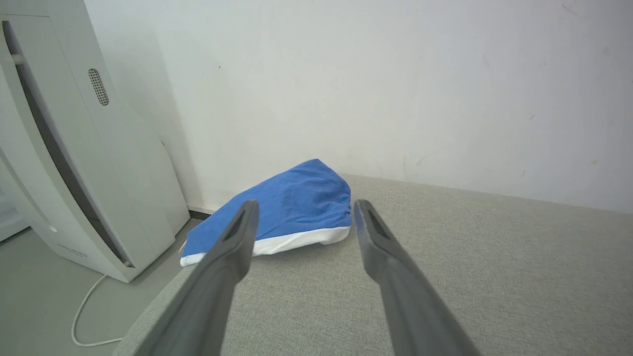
### For the log: distance between pixel (542,186) and pixel (532,184)?
1. 1.9 cm
2. 3.8 cm
1

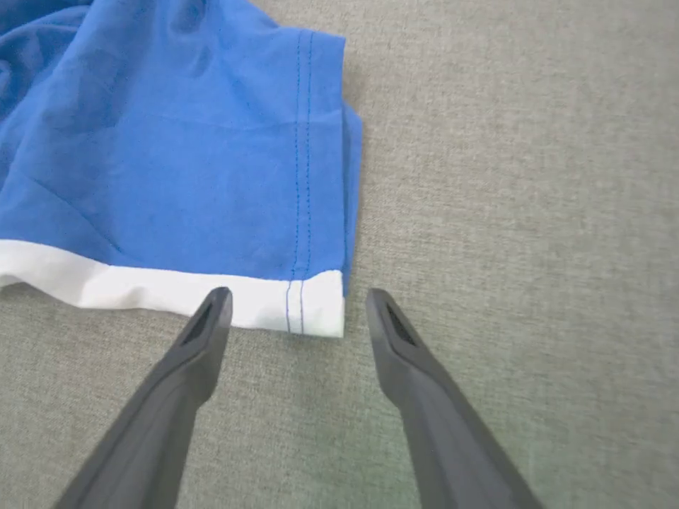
### For the log: distance between pixel (100,387) and pixel (233,155)?
1. 10.6 cm
2. 5.6 cm
1

